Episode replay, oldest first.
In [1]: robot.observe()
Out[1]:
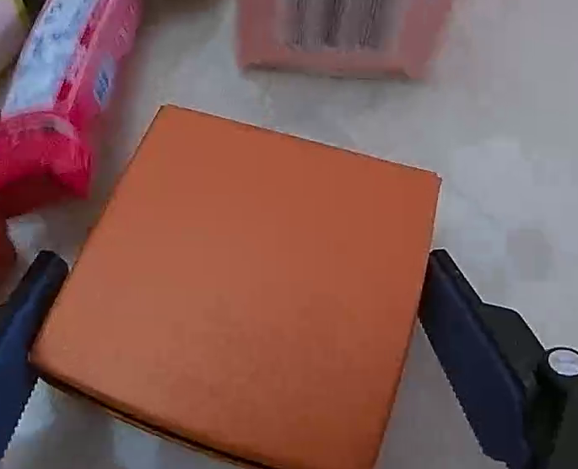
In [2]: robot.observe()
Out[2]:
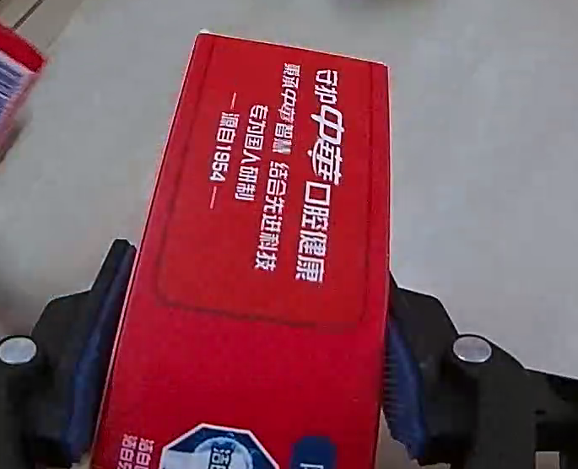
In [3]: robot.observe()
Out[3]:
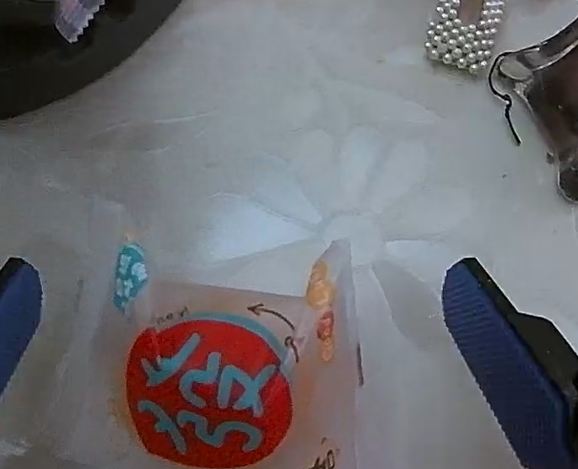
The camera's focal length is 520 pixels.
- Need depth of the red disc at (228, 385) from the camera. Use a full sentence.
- The scene depth at the red disc at (228, 385) is 4.4 inches.
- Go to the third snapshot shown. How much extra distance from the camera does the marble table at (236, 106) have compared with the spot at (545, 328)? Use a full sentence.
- Depth-wise, the marble table at (236, 106) exceeds the spot at (545, 328) by 2.8 inches.
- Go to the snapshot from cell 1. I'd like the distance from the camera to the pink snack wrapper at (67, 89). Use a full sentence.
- Along the camera's viewing axis, the pink snack wrapper at (67, 89) is 4.4 inches out.
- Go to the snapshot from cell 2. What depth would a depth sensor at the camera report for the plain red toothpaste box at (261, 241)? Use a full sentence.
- The distance between the lens and the plain red toothpaste box at (261, 241) is 3.9 inches.
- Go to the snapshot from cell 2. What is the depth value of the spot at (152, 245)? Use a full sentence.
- The distance from the camera to the spot at (152, 245) is 3.7 inches.
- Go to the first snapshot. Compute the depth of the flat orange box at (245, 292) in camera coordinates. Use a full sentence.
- The z-distance from the camera to the flat orange box at (245, 292) is 3.8 inches.
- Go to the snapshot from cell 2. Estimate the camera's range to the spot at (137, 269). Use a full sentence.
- Along the camera's viewing axis, the spot at (137, 269) is 3.7 inches out.
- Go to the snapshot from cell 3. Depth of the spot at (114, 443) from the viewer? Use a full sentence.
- From the lens, the spot at (114, 443) is about 4.4 inches away.
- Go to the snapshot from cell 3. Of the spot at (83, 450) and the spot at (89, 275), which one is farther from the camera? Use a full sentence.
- Of the spot at (89, 275) and the spot at (83, 450), the more distant from the viewpoint is the spot at (89, 275).
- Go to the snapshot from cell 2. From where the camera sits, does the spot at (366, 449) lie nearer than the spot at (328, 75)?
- yes
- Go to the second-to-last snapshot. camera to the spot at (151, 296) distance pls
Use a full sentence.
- The spot at (151, 296) lies at roughly 3.6 inches from the camera.
